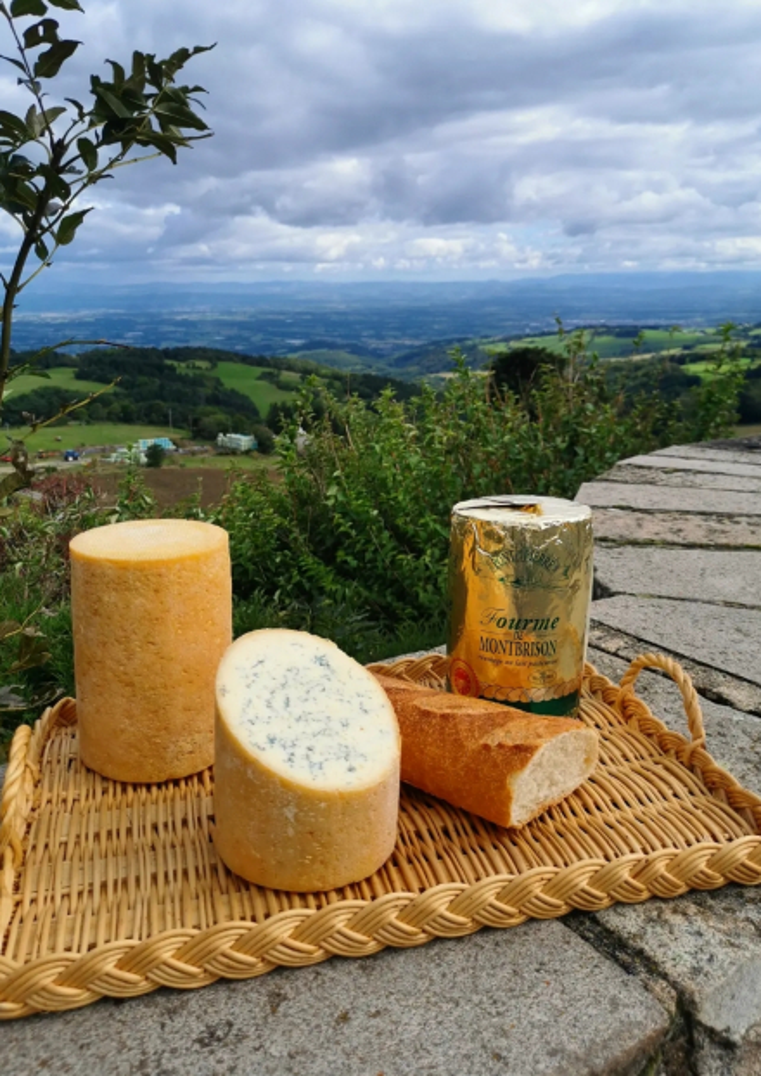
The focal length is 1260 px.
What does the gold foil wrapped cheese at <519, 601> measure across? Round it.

11 cm

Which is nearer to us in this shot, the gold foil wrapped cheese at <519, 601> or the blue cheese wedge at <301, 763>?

the blue cheese wedge

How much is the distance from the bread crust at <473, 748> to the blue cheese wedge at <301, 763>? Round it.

14 cm

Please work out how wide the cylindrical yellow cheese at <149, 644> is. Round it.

11 cm

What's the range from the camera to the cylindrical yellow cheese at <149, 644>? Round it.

96 cm

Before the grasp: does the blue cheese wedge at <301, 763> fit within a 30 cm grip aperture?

yes

